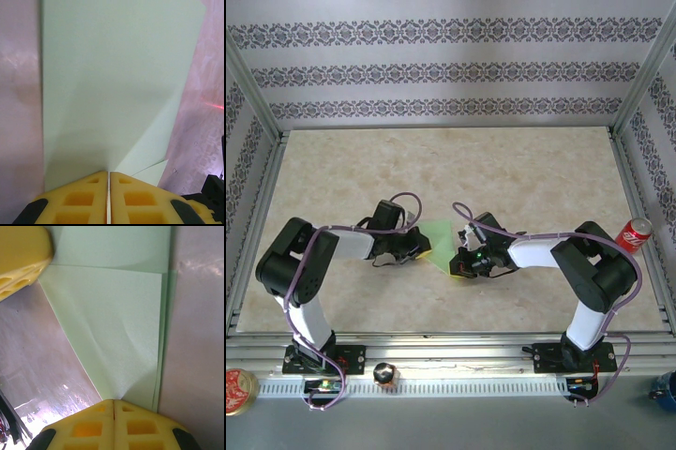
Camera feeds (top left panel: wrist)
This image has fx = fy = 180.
Q: Sighting down the gripper, is the folded green paper seen at [115, 84] within 3 centimetres of that line? Write 1 for yes and 0 for no.
A: 0
